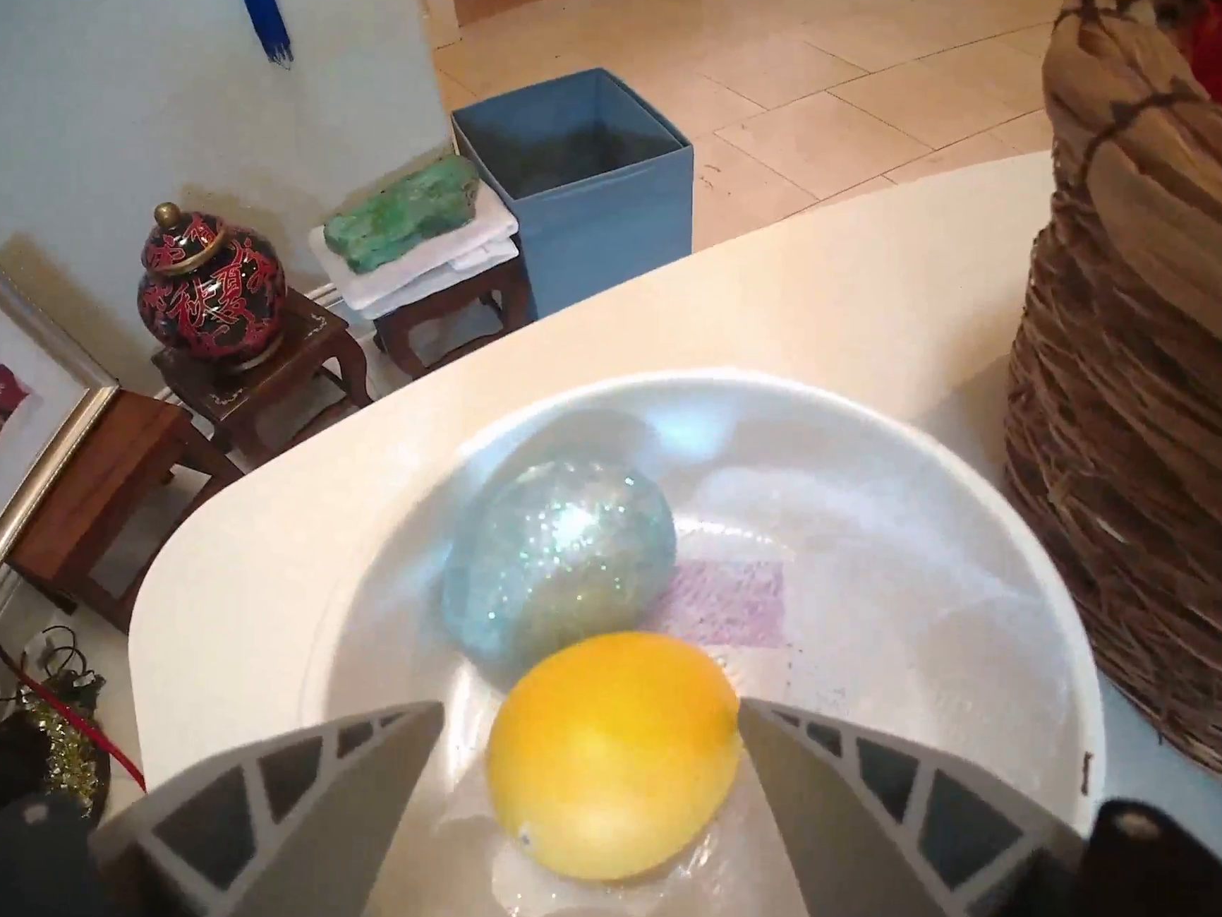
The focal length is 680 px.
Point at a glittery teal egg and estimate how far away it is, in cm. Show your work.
Pixel: (559, 569)
Edges: (439, 608), (668, 505)
Span in pixels = sqrt((668 - 439)^2 + (608 - 505)^2) = 251 px
Physical span: about 5.3 cm
Distance = focal length * physical span / span in pixels = 680 * 5.3 / 251 = 14.4 cm
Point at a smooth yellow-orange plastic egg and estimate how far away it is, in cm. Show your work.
Pixel: (612, 754)
Edges: (519, 840), (714, 664)
Span in pixels = sqrt((714 - 519)^2 + (840 - 664)^2) = 263 px
Physical span: about 4.5 cm
Distance = focal length * physical span / span in pixels = 680 * 4.5 / 263 = 11.6 cm
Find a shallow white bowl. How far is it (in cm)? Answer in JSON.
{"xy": [987, 505], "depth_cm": 12.5}
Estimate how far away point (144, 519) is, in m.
1.081
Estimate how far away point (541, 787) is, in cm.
11.2
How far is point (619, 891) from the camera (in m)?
0.131
